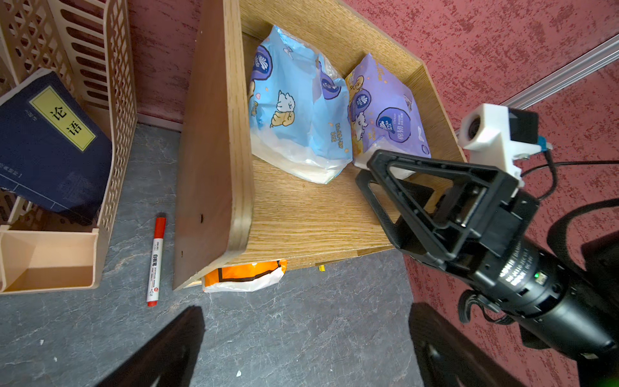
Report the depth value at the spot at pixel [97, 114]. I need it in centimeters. The estimated depth of the spot at pixel [97, 114] from the camera is 42.2 centimetres.
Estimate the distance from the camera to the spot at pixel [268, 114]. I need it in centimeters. The z-distance from the camera to the spot at pixel [268, 114] is 18.6 centimetres.
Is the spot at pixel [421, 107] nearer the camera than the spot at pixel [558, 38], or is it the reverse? The spot at pixel [421, 107] and the spot at pixel [558, 38] differ in depth, and the closer of them is the spot at pixel [421, 107].
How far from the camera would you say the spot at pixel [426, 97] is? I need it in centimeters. Relative to the camera, the spot at pixel [426, 97] sits at a depth of 34.1 centimetres.
